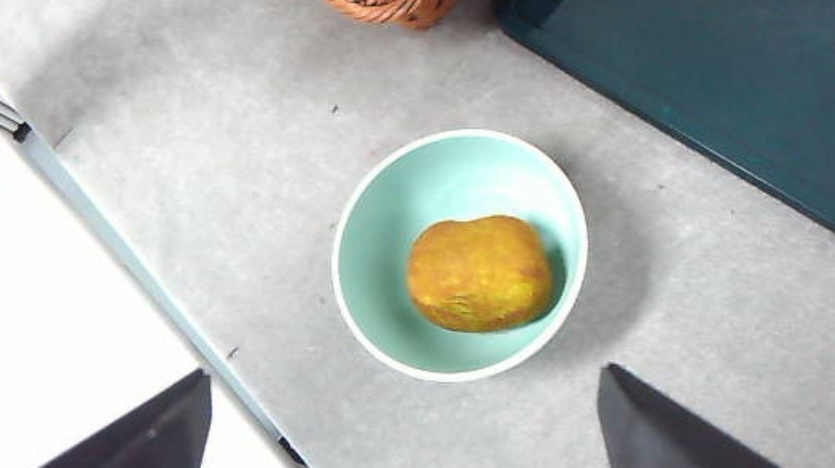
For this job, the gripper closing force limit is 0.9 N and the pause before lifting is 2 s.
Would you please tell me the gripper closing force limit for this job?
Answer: 0.9 N
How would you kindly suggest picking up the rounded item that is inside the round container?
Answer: Grip it gently around its sides, avoiding the rim.
fingertips to the yellowish fruit at (480, 273) under 84mm? Answer in JSON.
Answer: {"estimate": false}
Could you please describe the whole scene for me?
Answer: A mint green bowl with a white rim sits on a mottled grey surface, holding a rounded yellow-orange item that looks like a fruit or potato. Part of a woven orange-brown item shows at the top edge, and a dark teal flat object fills the upper right corner. Two dark gripper fingers are visible at the bottom, and a bright white area lies to the lower left.
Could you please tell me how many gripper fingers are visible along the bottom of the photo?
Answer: Two
